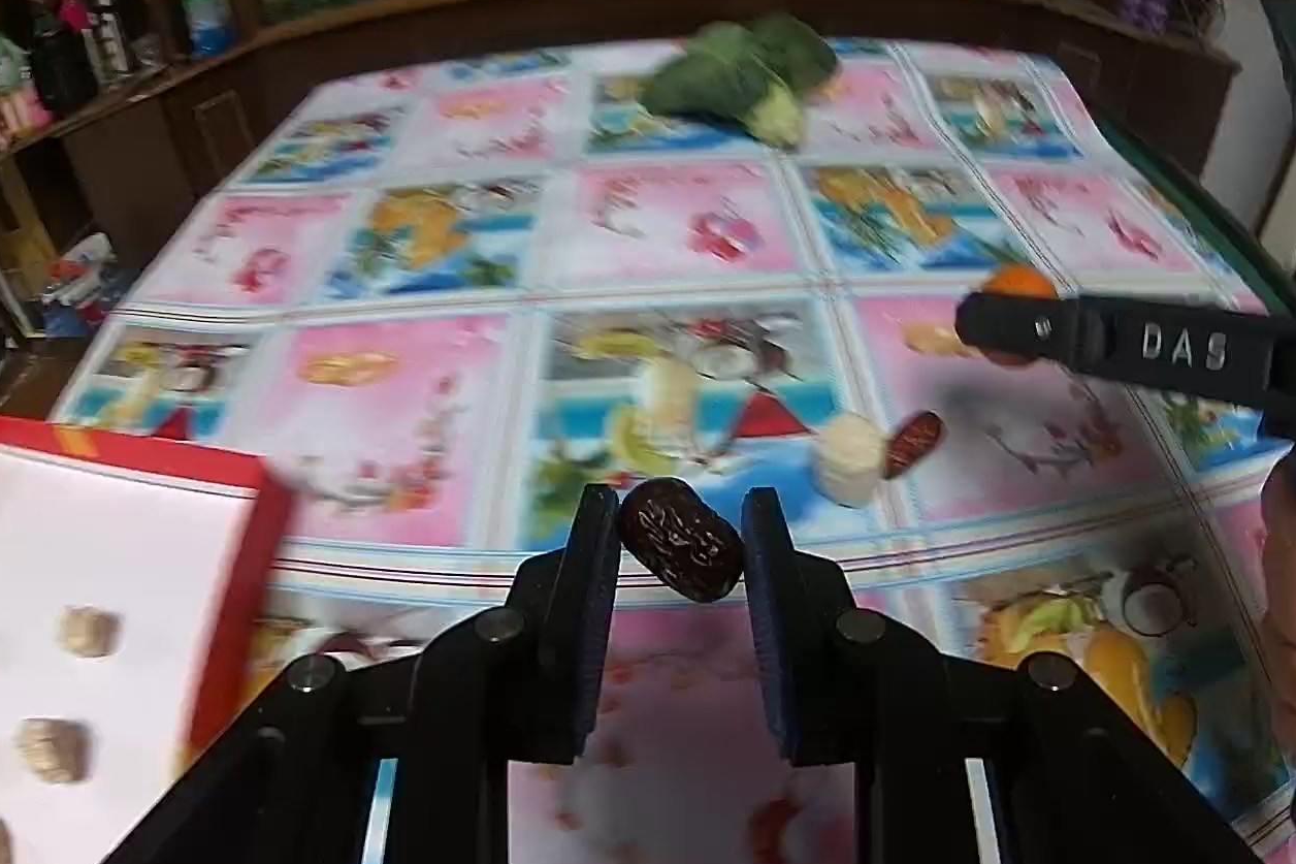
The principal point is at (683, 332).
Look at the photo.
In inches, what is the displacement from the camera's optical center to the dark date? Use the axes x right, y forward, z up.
0.0, 4.4, -1.4
